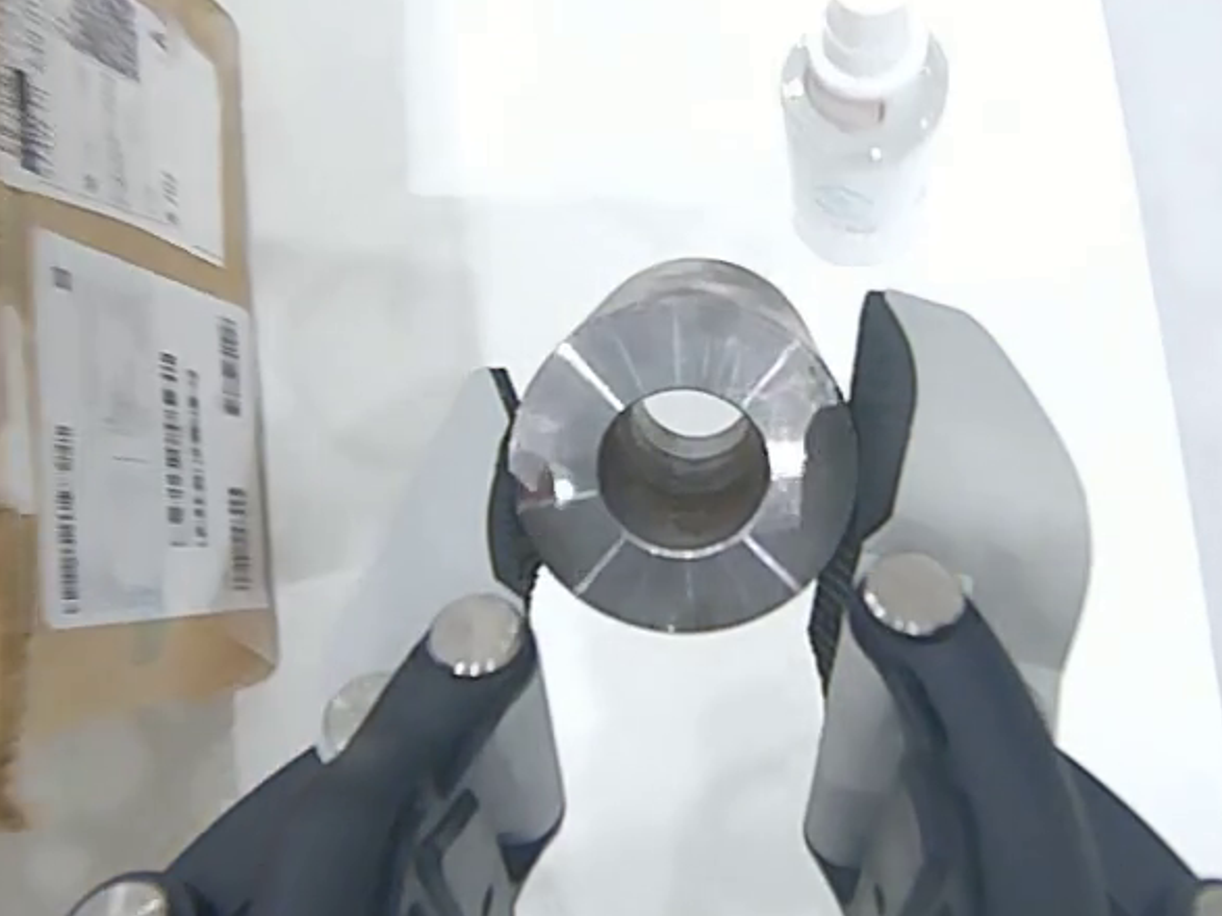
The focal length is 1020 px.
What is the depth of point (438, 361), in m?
0.343
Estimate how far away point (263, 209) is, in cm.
35.9
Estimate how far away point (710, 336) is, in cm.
11.0
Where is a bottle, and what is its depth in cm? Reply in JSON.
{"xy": [869, 78], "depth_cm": 21.2}
